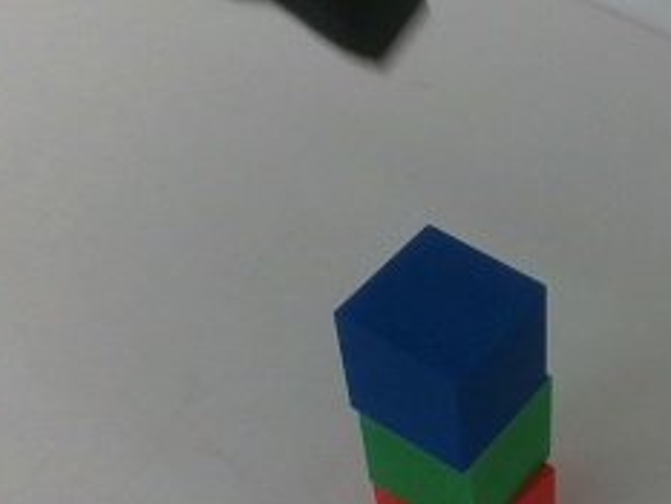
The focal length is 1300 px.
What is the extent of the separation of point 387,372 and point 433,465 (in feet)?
0.141

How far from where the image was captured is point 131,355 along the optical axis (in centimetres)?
61.0

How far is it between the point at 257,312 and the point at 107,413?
8.3 centimetres

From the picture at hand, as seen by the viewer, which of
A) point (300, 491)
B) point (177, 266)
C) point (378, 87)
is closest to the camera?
point (300, 491)

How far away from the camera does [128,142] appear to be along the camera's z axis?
28.01 inches

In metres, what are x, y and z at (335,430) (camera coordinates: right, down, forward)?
(0.000, 0.078, 0.568)

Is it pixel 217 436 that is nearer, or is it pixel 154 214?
pixel 217 436

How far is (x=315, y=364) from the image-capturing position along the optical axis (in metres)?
0.596

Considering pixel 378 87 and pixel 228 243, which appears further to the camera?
pixel 378 87

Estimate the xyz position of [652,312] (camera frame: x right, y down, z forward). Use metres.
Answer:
(0.148, 0.028, 0.599)

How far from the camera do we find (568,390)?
0.571 meters

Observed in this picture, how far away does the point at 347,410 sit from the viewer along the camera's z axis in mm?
577

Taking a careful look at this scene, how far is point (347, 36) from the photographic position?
0.271m

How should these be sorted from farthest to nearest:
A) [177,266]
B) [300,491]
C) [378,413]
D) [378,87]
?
[378,87] → [177,266] → [300,491] → [378,413]

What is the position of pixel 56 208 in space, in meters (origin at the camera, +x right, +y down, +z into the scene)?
(-0.139, -0.021, 0.682)

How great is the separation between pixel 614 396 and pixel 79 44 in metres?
0.382

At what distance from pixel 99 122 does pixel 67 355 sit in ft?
0.528

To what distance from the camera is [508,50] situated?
0.745 m

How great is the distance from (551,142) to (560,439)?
0.632ft

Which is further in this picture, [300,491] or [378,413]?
[300,491]

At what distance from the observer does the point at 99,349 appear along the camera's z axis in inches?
24.19

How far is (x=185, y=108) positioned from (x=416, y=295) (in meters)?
0.334

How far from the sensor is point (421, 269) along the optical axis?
1.420ft
